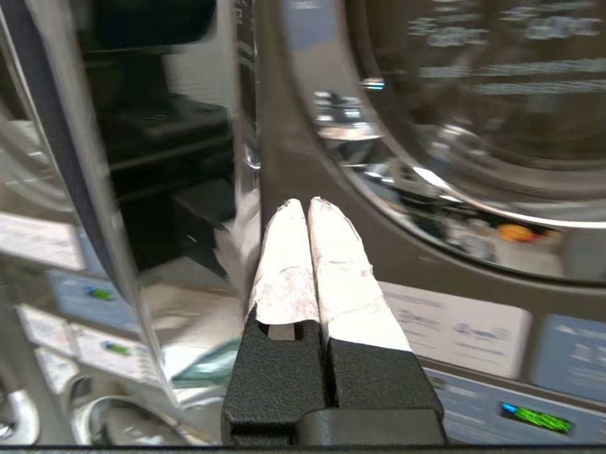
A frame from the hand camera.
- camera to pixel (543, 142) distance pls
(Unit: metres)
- 0.360 metres
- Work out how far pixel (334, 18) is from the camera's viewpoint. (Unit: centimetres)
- 37.3 centimetres
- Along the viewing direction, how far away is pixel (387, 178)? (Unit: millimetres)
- 417 millimetres
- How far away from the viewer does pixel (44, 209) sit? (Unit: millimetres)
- 687 millimetres
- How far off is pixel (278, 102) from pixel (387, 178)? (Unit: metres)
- 0.145 metres
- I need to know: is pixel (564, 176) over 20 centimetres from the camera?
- yes
